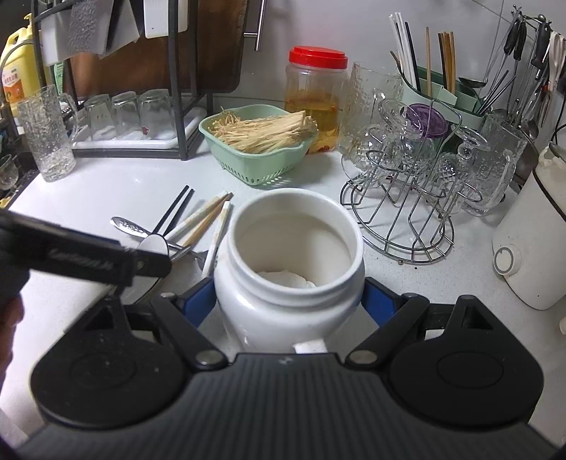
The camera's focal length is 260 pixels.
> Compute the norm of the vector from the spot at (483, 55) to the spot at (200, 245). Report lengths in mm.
Around 589 millimetres, point to point.
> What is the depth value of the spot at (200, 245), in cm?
Roughly 26.3 centimetres.
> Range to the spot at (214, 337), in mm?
Around 191 millimetres.
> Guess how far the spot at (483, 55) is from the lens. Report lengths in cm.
The camera is 32.3 centimetres from the spot at (483, 55).
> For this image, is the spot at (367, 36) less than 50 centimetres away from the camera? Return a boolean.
True
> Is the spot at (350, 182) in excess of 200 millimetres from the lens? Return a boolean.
True
